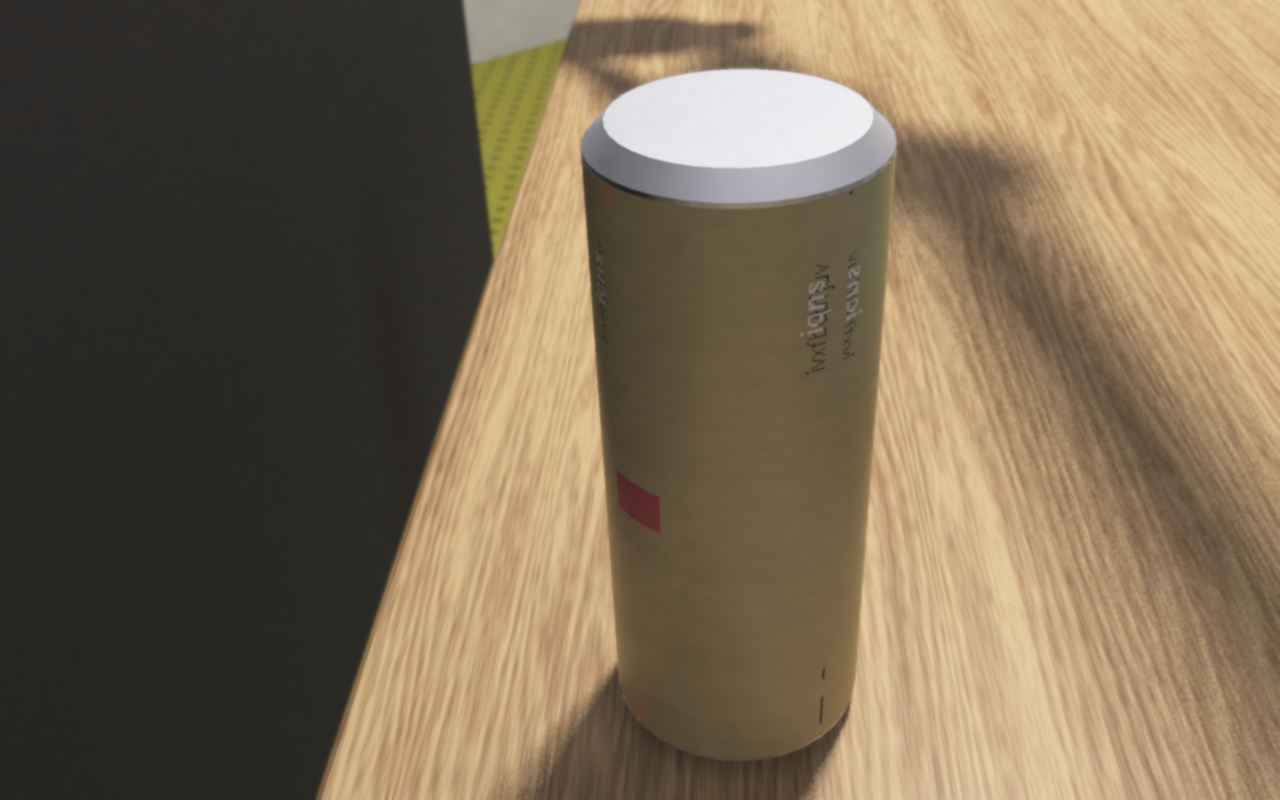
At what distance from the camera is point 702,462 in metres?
0.22

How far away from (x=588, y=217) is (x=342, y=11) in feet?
1.72

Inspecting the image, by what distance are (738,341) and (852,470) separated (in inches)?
1.62

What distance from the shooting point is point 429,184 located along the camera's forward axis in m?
0.88

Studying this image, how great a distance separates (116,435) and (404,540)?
0.15 metres

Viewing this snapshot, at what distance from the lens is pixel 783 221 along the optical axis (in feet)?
0.62

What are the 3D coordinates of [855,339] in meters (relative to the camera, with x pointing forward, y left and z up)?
(0.210, -0.037, 0.010)

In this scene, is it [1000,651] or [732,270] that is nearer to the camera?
[732,270]

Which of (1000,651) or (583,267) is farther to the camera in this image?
(583,267)

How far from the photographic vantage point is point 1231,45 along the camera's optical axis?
0.63 meters

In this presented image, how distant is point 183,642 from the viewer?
47.6cm

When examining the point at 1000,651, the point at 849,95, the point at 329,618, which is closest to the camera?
the point at 849,95

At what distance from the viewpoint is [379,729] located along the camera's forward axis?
0.899ft

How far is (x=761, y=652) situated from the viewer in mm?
240

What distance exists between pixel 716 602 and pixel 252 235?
0.38m

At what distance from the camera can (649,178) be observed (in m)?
0.19

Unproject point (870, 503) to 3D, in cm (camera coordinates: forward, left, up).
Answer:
(33.3, -6.2, -2.8)

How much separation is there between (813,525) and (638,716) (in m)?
0.07

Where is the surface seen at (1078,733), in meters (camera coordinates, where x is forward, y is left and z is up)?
(0.265, -0.094, -0.071)

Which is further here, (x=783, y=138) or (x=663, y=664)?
(x=663, y=664)

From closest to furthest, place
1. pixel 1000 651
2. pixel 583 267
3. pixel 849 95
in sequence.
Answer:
pixel 849 95 < pixel 1000 651 < pixel 583 267

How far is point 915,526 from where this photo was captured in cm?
32.4

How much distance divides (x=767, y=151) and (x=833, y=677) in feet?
0.38
